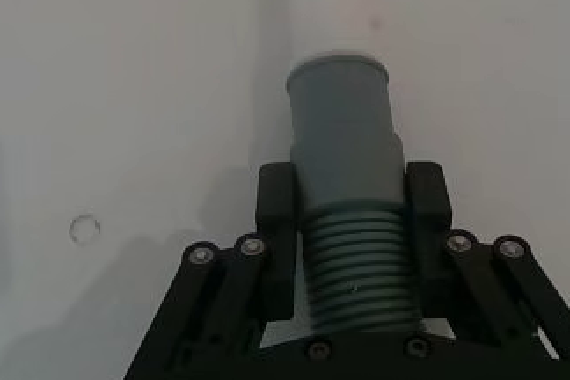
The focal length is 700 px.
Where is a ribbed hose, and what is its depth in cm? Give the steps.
Location: (352, 275)
Edge pixels: (300, 201), (404, 189)
Apparent size = sqrt((404 - 300)^2 + (201 - 189)^2) = 105 px
Real size ≈ 2.3 cm
Depth = focal length * real size / apparent size = 700 * 2.3 / 105 = 15.3 cm
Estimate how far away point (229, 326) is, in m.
0.129
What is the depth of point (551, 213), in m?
0.182
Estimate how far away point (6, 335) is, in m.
0.159
